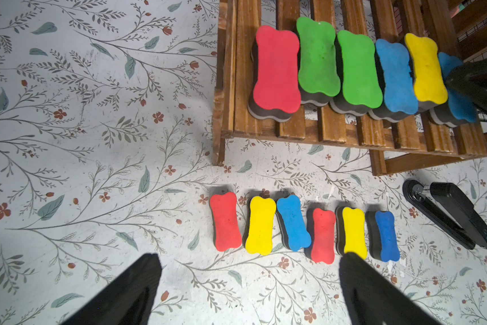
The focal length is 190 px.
Set the gripper width for the yellow eraser at (262, 207): how wide is it in inches?
=> Something like 1.3 inches.
What is the true 3D distance from the red eraser at (227, 237) to the stapler at (471, 233) in inches?
=> I'd say 16.1 inches.
Would you say the stapler or the blue eraser at (297, 237) is farther from the camera?
=> The stapler, by depth.
